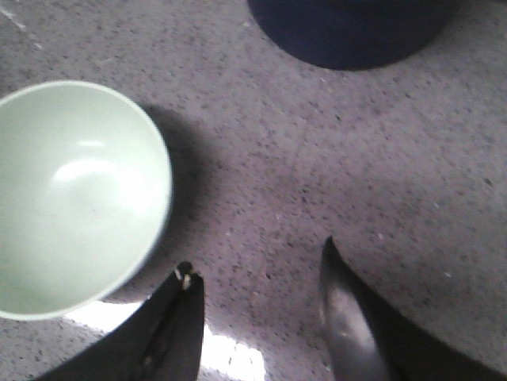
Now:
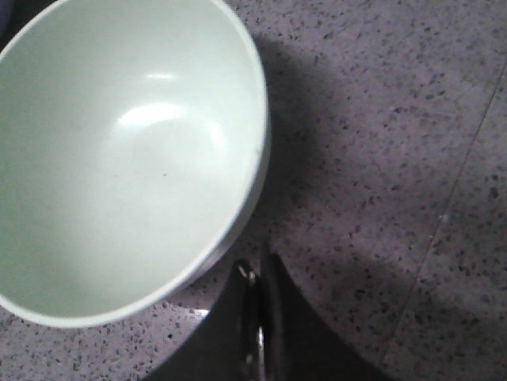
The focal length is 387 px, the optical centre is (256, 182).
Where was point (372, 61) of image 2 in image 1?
[233, 123]
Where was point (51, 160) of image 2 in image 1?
[0, 207]
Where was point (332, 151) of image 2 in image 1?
[212, 182]
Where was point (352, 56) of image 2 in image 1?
[221, 120]
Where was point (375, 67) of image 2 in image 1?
[235, 127]
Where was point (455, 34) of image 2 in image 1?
[279, 106]
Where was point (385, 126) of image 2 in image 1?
[243, 165]
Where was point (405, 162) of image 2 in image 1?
[256, 186]
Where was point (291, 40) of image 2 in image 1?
[179, 109]
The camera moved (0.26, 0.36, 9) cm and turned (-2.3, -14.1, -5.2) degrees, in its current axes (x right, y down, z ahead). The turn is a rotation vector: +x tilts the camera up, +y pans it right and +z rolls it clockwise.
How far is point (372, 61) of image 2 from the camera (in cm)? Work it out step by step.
Same point in image 1: (233, 123)
Lens distortion: small
With the camera's turn undone = (233, 123) rotated by (2.3, 14.1, 5.2) degrees = (336, 108)
Disparity in y = 108 - 61 = 47 px
Pixels from centre = 108 - 182 = -74 px
Depth = (focal length * move down - pixels from centre * move ahead) / disparity = (387 * 0.36 - (-74) * 9) / 47 = (139.32 - (-666)) / 47 = 805.32 / 47 = 17.1 cm
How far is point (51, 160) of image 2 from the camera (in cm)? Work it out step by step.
Same point in image 1: (0, 207)
Lens distortion: small
With the camera's turn undone = (0, 207) rotated by (2.3, 14.1, 5.2) degrees = (119, 173)
Disparity in x = 119 - 51 = 68 px
Pixels from centre = 119 - 256 = -137 px
Depth = (focal length * move right - pixels from centre * move ahead) / disparity = (387 * 0.26 - (-137) * 9) / 68 = (100.62 - (-1233)) / 68 = 1333.62 / 68 = 19.6 cm
